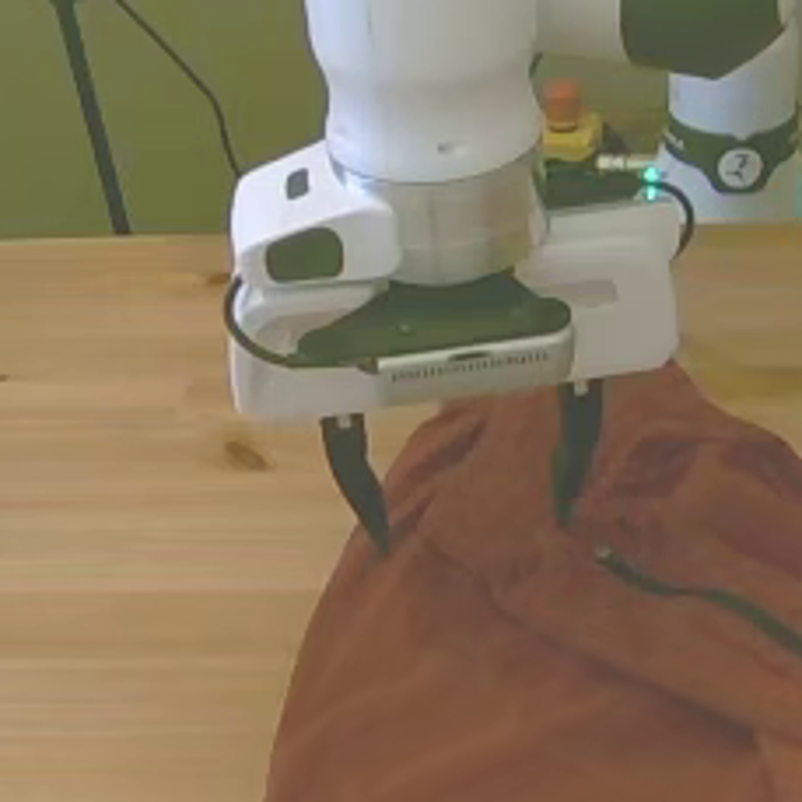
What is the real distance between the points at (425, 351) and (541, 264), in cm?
6.5
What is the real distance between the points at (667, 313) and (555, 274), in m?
0.056
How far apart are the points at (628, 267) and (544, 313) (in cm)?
4.2
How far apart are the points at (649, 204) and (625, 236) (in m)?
0.020
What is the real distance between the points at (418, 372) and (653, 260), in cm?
11.5
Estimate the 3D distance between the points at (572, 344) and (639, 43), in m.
0.138
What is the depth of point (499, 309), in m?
0.595
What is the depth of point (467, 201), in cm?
53.2
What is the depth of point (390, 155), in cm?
52.1
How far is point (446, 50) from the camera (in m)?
0.493
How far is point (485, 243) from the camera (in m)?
0.546
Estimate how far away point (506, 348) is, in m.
0.606
